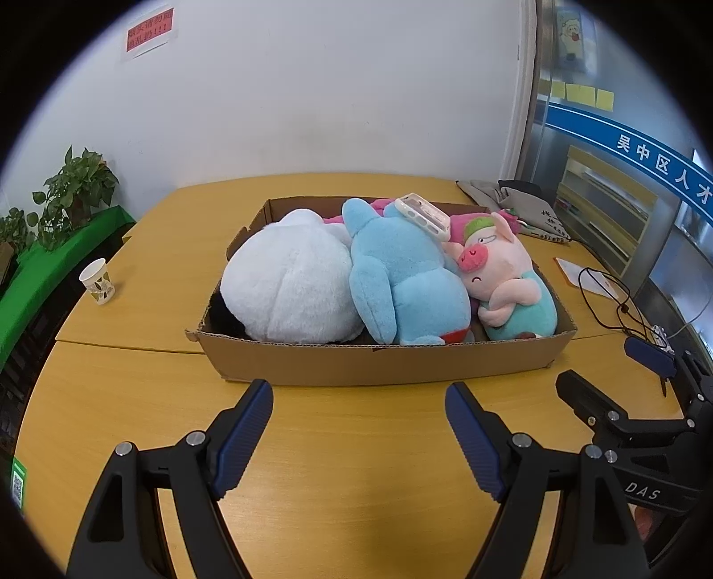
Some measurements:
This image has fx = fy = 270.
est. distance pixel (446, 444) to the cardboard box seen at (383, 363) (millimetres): 104
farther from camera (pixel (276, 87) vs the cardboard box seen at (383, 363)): pixel (276, 87)
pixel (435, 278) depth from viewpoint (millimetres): 251
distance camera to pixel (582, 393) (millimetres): 96
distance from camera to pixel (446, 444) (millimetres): 234
